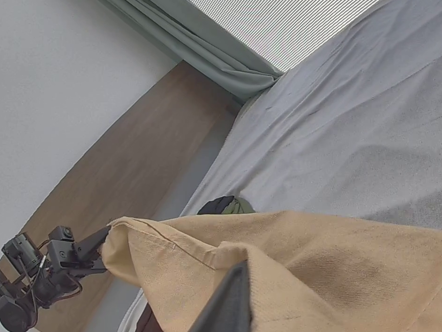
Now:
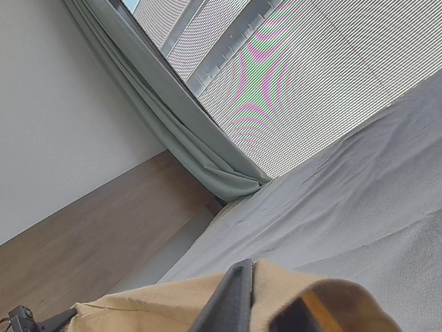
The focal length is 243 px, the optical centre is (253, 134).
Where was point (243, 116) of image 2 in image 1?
[250, 17]
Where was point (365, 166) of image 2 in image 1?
[377, 42]
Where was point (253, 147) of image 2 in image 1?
[263, 45]
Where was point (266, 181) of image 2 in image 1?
[280, 75]
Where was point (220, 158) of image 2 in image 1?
[234, 59]
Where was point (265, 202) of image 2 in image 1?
[286, 89]
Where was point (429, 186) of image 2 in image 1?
[431, 46]
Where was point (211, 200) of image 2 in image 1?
[230, 101]
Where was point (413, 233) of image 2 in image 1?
[425, 72]
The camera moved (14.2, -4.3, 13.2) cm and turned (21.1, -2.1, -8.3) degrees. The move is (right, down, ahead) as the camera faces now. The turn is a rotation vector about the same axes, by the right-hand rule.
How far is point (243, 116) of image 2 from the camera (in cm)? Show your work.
Match in image 1: (250, 17)
Lens distortion: too large to triangulate
Depth ≈ 126.3 cm
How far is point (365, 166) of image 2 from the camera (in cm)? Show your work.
Match in image 1: (377, 42)
Lens distortion: too large to triangulate
Depth ≈ 53.6 cm
